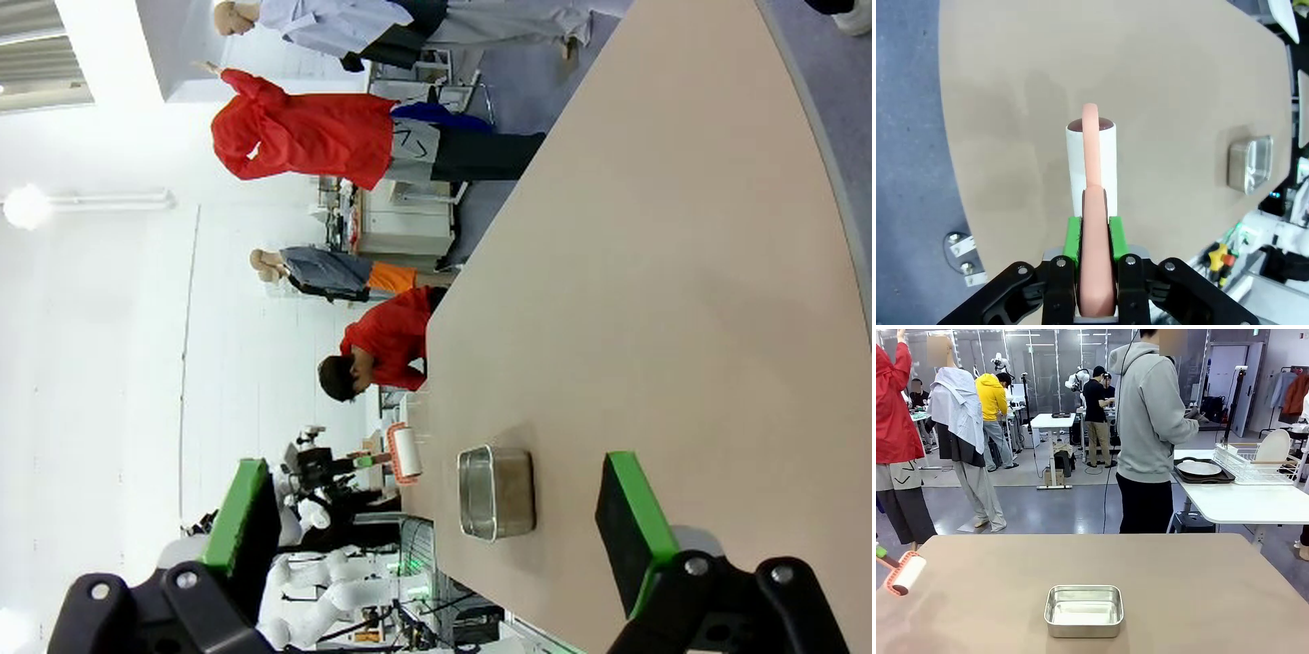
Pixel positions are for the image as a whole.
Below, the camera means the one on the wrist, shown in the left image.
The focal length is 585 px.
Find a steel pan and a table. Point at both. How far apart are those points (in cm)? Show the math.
Steel pan: at (495, 491), depth: about 68.9 cm
Table: at (672, 242), depth: about 44.2 cm
Offset across the image: about 29.7 cm
Depth offset = 68.9 - 44.2 = 24.7 cm
Distance = sqrt(offset across the image^2 + depth offset^2) = sqrt(29.7^2 + 24.7^2) = 38.6 cm
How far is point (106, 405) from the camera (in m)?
4.242
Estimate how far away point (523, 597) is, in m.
0.711
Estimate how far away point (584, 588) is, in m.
0.548
